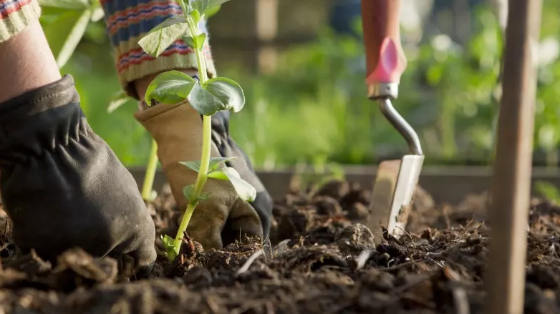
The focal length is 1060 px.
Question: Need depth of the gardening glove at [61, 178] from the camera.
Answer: Roughly 70.6 cm from the viewpoint.

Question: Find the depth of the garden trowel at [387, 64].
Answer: Looks like 85.4 cm.

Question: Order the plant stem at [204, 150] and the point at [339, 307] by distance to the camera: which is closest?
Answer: The point at [339, 307] is nearer.

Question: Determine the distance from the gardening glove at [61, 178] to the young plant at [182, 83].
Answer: Straight line: 10.3 cm.

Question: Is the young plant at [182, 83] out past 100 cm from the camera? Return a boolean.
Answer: false

